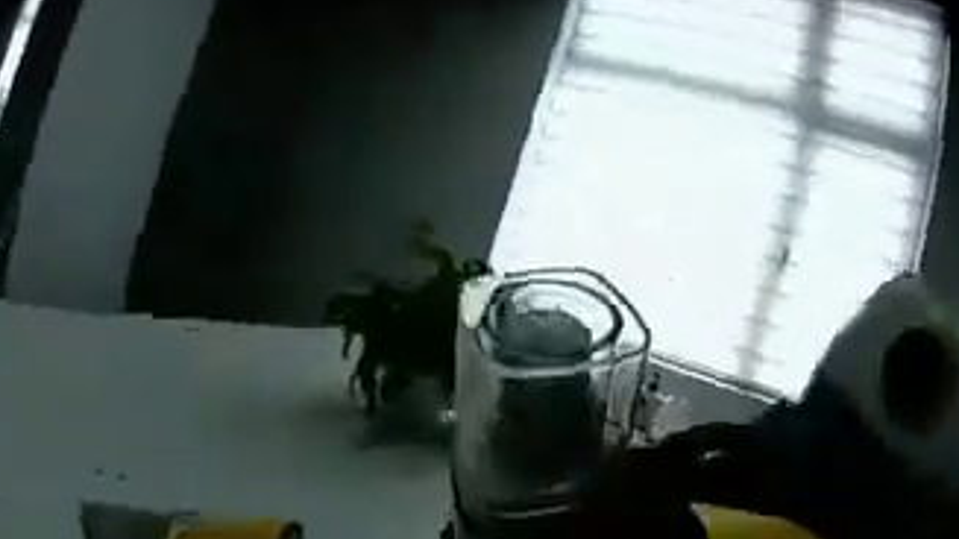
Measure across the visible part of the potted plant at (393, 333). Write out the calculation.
Physical size ≈ 38.2 cm
Endpoints: (370, 413), (426, 225)
Apparent size = √((426 - 370)² + (413 - 225)²) = 196 px
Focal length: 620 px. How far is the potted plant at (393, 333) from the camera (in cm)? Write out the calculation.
Depth = focal length × physical size / apparent size = 620 × 38.2 / 196 = 120.8 cm
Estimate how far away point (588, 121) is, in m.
2.749
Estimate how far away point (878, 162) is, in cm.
217.7
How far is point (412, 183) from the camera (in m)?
2.958
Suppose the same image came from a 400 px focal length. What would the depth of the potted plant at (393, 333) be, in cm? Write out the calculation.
Depth = focal length × physical size / apparent size = 400 × 38.2 / 196 = 78.0 cm
